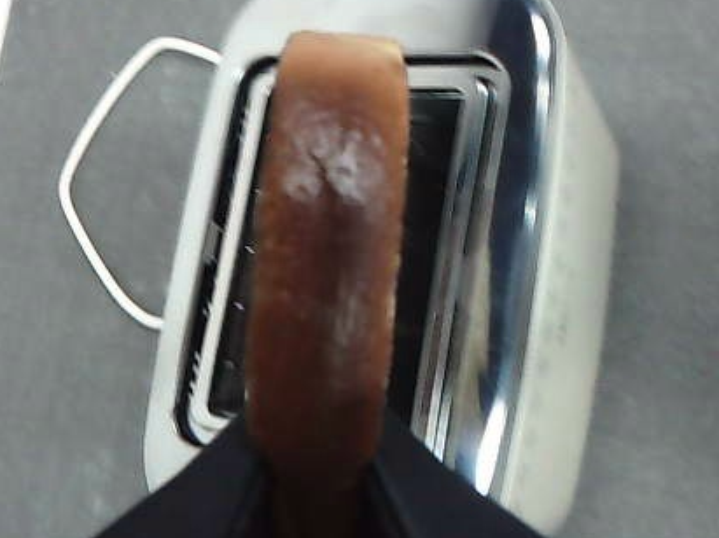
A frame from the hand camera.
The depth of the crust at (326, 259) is 8.8 centimeters.
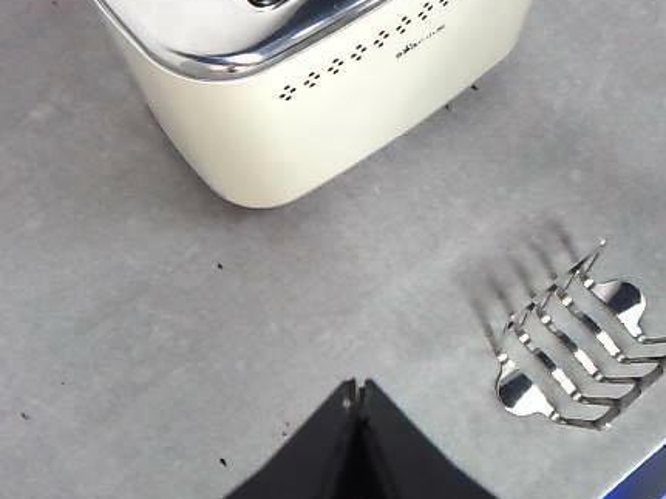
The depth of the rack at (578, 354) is 43.6 centimeters.
